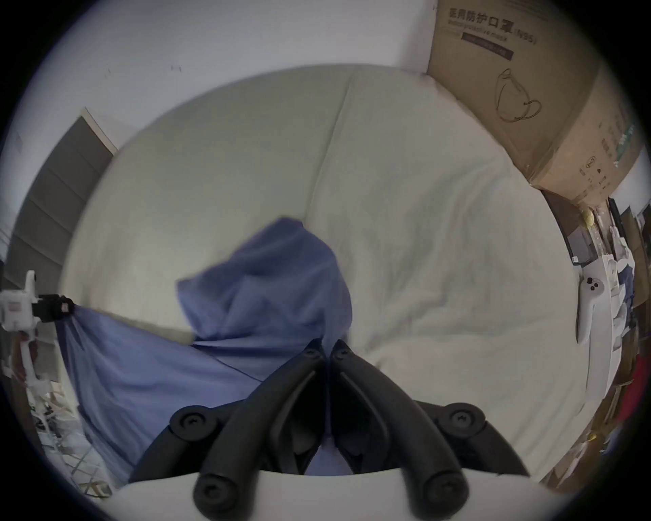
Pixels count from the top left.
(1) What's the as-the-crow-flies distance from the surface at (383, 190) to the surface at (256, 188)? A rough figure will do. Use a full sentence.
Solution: A straight line from the surface at (383, 190) to the surface at (256, 188) would be 6 in long.
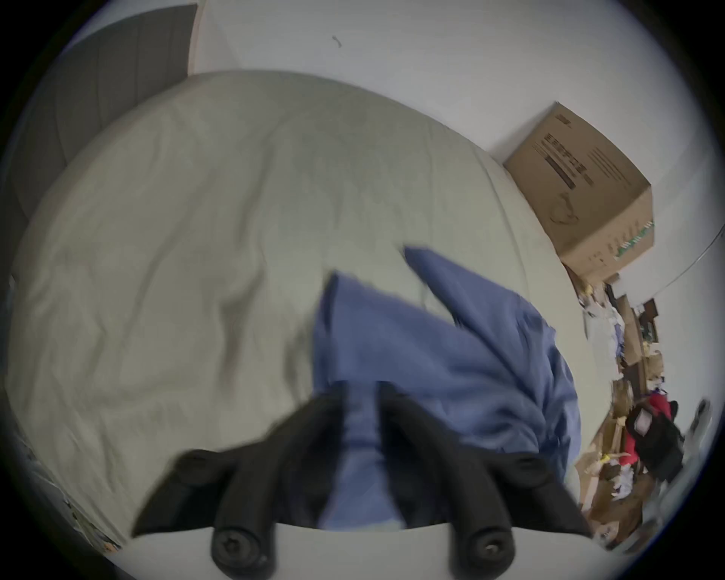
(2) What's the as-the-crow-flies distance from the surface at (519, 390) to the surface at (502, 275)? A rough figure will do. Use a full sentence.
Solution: A straight line from the surface at (519, 390) to the surface at (502, 275) would be 7 in long.
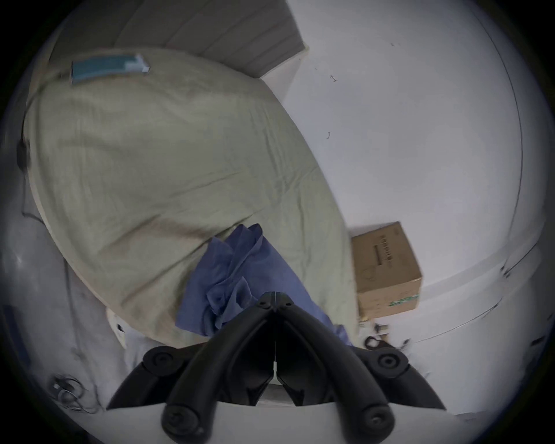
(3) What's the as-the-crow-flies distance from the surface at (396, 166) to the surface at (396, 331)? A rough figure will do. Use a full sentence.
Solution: A straight line from the surface at (396, 166) to the surface at (396, 331) would be 117 in long.
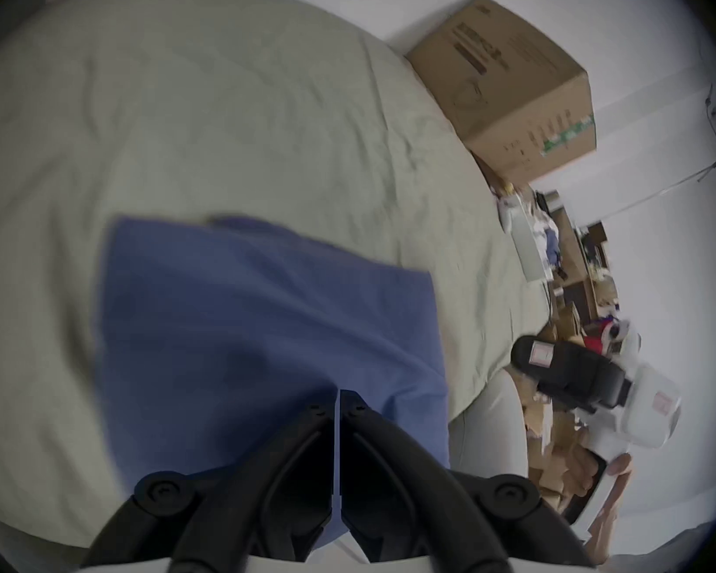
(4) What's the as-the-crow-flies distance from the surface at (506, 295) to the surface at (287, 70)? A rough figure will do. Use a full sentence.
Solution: A straight line from the surface at (506, 295) to the surface at (287, 70) would be 21 in long.
